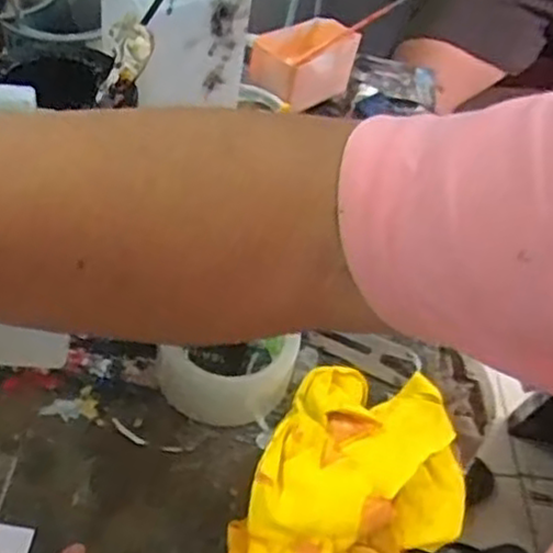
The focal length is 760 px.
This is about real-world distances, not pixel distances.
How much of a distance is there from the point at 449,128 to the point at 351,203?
4.7 cm

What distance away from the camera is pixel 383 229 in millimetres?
267

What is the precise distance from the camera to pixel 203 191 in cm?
24.6

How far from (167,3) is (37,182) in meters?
0.315

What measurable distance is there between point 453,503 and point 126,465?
0.715 feet

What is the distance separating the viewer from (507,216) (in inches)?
9.93

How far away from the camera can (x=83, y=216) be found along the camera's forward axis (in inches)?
8.97

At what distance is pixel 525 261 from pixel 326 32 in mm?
597

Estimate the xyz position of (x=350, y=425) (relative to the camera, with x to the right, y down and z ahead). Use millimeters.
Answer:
(48, 98, 514)

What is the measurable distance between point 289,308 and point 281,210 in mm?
45

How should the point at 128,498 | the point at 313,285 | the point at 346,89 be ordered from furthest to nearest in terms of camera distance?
the point at 346,89, the point at 128,498, the point at 313,285

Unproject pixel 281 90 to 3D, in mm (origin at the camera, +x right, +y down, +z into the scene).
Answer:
(4, -184, 751)

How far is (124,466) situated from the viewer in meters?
0.508

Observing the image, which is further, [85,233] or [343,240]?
[343,240]

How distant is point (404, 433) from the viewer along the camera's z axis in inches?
20.67

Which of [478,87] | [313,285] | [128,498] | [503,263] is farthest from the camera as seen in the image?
[478,87]

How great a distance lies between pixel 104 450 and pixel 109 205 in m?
0.320

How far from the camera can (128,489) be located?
498mm

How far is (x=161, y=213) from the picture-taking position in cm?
24.1

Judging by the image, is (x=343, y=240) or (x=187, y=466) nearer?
(x=343, y=240)

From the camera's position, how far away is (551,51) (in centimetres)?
163.9

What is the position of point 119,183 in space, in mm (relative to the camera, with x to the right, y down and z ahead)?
(-49, -29, 234)

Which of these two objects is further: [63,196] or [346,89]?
[346,89]
